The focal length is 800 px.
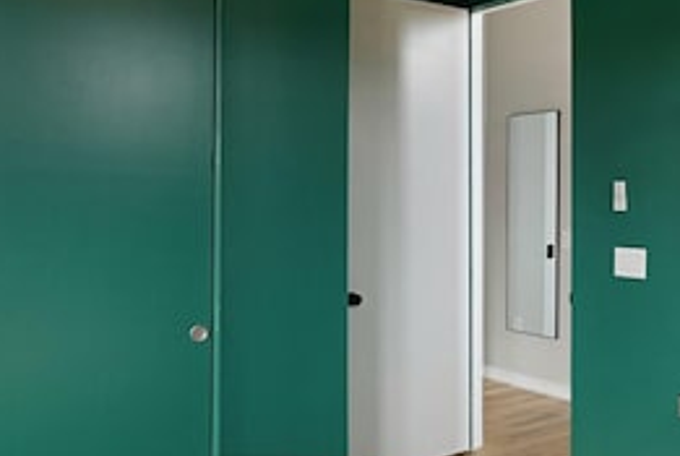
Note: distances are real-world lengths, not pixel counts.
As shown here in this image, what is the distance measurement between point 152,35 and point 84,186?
0.56 meters

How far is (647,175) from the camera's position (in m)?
3.17

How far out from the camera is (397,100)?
399cm

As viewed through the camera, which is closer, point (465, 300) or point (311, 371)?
point (311, 371)

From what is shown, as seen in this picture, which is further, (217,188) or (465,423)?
(465,423)

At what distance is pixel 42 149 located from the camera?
2.78m

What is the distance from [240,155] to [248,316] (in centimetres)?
60

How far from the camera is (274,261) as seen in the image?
3.19 metres

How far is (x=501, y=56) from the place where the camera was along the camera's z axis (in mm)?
5776

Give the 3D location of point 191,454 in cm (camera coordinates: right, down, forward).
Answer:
(-49, 80, 306)

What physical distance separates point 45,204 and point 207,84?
2.17 ft

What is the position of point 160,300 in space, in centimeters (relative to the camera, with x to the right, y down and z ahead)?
(-58, 25, 297)

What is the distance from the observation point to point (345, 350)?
337cm

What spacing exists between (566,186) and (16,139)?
3.65m

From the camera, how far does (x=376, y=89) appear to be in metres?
3.94

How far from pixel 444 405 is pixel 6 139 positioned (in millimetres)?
2427

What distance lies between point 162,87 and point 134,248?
56 cm

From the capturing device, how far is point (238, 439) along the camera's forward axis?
3.14 meters

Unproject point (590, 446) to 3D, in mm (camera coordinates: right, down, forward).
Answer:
(1144, 1007, 3527)

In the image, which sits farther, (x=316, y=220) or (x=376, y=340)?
(x=376, y=340)

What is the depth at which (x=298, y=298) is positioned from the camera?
3.25m
